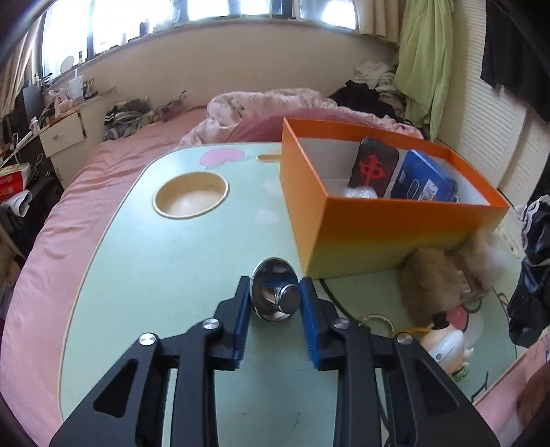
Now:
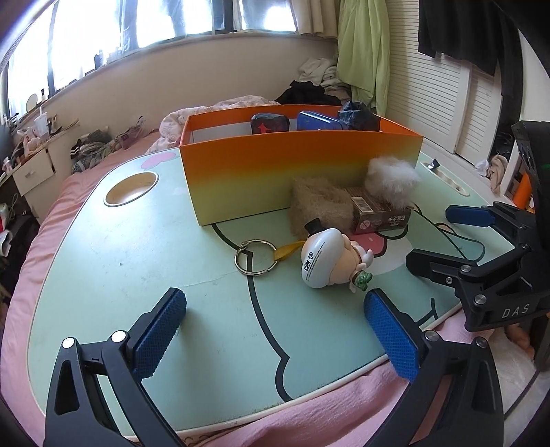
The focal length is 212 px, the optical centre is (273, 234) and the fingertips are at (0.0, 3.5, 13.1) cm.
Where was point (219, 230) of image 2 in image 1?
[328, 289]
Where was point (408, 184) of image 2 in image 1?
[503, 271]
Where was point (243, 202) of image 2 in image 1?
[360, 263]
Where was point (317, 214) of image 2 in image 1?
[443, 303]
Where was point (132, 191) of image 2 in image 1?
[190, 193]
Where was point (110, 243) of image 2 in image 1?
[174, 281]
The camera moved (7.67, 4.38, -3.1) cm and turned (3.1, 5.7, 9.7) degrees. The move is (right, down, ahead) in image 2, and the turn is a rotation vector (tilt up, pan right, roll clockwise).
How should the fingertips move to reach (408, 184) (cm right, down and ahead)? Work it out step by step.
In image 1: (503, 271)
Lens distortion: too large to triangulate
Depth: about 14.3 cm
Right of the camera: about 10.9 cm
Down from the camera: about -4.1 cm
From the fingertips = (right, down, depth) - fingertips = (10.9, -4.1, 14.3) - (0.0, 3.5, 13.1) = (10.9, -7.6, 1.2) cm
Between the fingers? no
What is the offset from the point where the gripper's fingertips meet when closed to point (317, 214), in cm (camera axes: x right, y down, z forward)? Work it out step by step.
In image 1: (443, 303)
Lens distortion: too large to triangulate
Depth: about 14.4 cm
Right of the camera = (x - centre x) * depth / focal length = (317 - 273) * 14.4 / 212 = 3.0 cm
Down from the camera = (y - centre y) * depth / focal length = (214 - 234) * 14.4 / 212 = -1.4 cm
From the fingertips = (right, down, depth) - fingertips = (3.0, -1.4, 14.4) - (0.0, 3.5, 13.1) = (3.0, -4.9, 1.3) cm
Between the fingers? no
